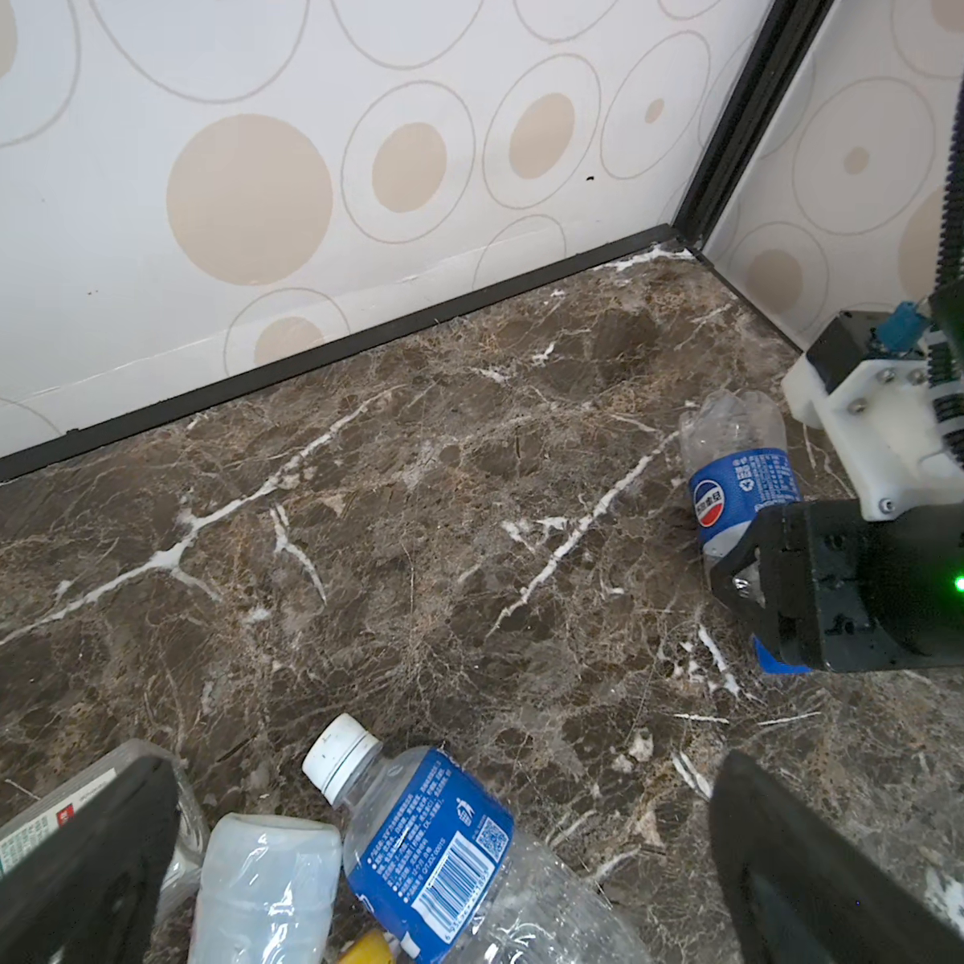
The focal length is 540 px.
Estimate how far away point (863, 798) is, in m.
0.287
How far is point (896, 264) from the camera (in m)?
0.431
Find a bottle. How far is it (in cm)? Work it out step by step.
Position in the image: (272, 858)
Edges: (202, 884), (332, 905)
Size in the image = √((332 − 202)² + (905 − 884)²) = 132 px
True size ≈ 5.2 cm
Distance from the camera = focal length × true size ÷ size in the image = 540 × 5.2 ÷ 132 = 21.3 cm
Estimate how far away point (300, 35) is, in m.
0.290
